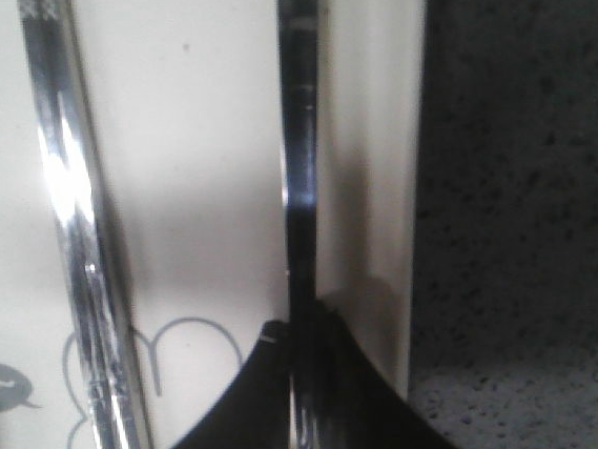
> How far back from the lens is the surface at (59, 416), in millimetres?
141
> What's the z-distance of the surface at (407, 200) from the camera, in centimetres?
11
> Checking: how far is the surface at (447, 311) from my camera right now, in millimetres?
123
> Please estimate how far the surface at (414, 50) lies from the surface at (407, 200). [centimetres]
3
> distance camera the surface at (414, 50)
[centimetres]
10
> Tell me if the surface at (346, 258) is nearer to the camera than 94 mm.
No.
